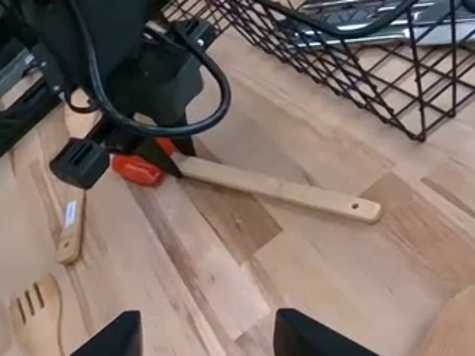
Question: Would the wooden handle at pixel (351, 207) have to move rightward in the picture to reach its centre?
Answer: no

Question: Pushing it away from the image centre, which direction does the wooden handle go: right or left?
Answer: right

